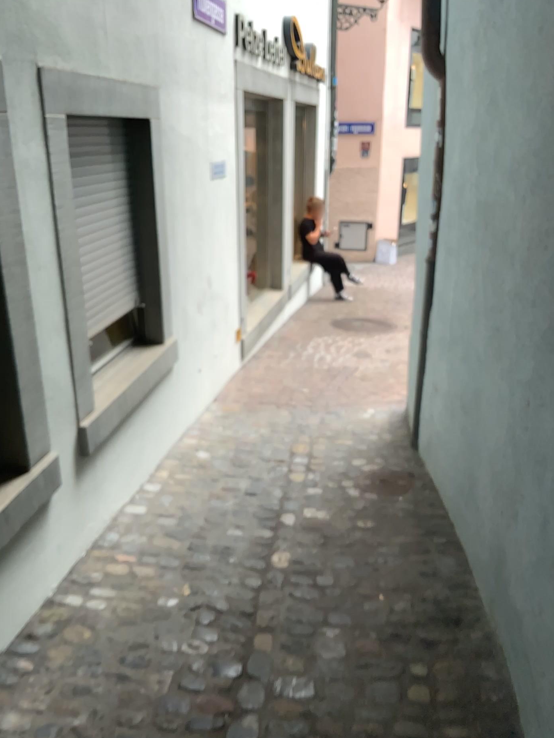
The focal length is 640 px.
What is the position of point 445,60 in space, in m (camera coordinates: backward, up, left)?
(-2.82, 1.36, -0.75)

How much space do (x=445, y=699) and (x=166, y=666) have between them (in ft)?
2.91

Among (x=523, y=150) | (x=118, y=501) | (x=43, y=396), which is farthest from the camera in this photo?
(x=118, y=501)

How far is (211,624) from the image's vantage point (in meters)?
2.33

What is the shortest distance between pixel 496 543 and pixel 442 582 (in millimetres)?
465

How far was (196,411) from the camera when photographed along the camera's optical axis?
433 centimetres

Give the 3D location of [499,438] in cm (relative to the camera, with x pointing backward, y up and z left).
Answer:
(-218, -24, -75)

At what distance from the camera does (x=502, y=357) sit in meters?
2.16

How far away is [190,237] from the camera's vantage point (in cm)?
404

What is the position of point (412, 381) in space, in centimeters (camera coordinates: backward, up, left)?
(-372, -7, -78)

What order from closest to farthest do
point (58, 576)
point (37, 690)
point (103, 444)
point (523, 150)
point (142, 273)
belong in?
1. point (523, 150)
2. point (37, 690)
3. point (58, 576)
4. point (103, 444)
5. point (142, 273)

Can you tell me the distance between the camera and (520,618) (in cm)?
185

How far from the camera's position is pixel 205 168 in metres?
4.28

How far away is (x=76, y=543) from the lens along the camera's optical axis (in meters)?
2.67

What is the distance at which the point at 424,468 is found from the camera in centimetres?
345

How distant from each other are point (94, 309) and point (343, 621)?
168 centimetres

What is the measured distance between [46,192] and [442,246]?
1.81m

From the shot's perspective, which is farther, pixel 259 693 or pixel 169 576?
pixel 169 576

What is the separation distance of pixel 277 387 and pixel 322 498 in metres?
1.75

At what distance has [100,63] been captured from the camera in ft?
8.53

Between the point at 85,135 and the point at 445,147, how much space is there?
1.61 metres

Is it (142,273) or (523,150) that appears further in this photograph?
(142,273)
